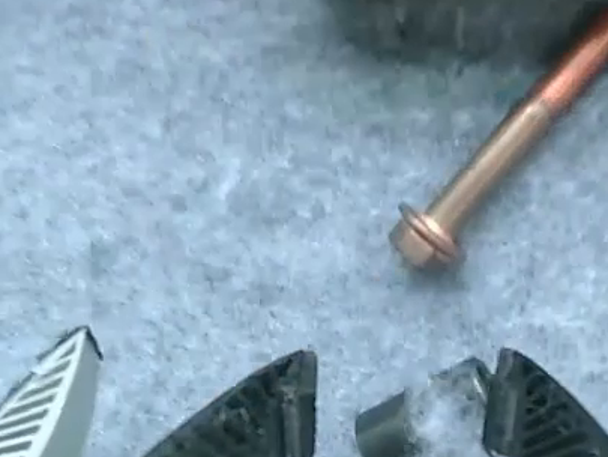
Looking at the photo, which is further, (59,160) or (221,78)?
(59,160)

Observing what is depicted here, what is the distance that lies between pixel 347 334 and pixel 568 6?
9.6 centimetres

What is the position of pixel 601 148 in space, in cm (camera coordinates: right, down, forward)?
(6.8, -1.9, 15.0)

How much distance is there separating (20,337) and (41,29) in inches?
3.63

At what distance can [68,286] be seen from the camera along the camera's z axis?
209mm

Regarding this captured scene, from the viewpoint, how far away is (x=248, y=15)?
18.4 centimetres

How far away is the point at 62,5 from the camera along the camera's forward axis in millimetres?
206

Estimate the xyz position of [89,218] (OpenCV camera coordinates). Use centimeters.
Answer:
(-6.2, -0.3, 20.5)

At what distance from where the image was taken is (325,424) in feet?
0.59

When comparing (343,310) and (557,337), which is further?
(343,310)

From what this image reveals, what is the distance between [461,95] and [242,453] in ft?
0.34

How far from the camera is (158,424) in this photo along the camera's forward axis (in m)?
0.20

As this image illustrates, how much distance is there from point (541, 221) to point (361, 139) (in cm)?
4.9

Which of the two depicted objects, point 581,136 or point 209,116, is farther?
point 209,116

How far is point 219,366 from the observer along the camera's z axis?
0.624 feet

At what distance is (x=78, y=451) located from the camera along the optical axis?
5.77 inches

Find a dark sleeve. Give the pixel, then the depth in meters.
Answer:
[389, 435], 0.158 meters

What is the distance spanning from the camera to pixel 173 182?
0.636 feet
